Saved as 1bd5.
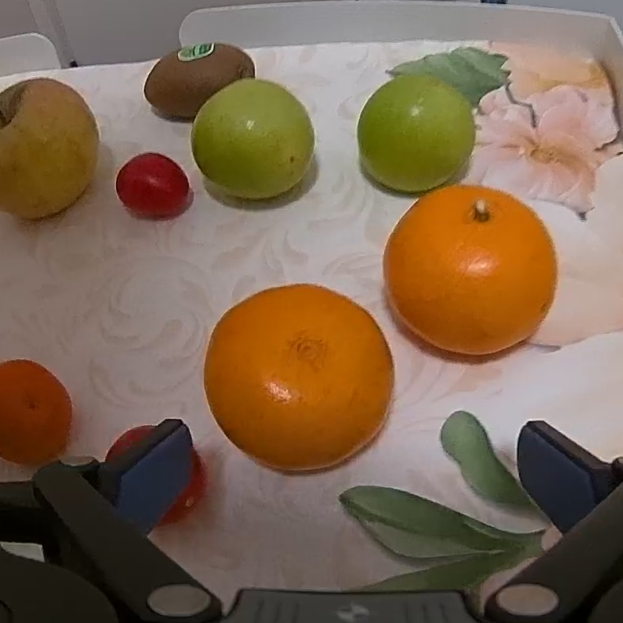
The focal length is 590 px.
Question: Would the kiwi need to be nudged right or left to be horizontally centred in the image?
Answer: right

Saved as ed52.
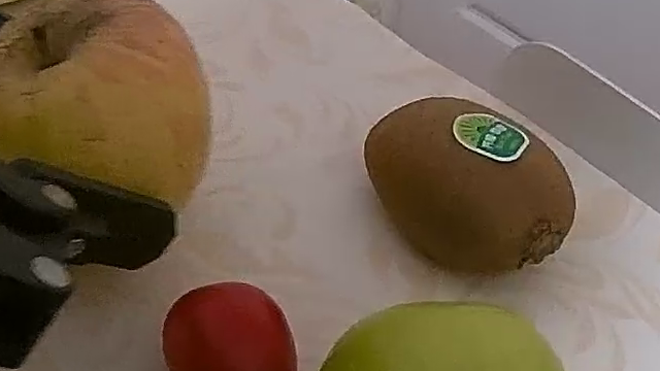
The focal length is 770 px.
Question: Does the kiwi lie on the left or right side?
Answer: right

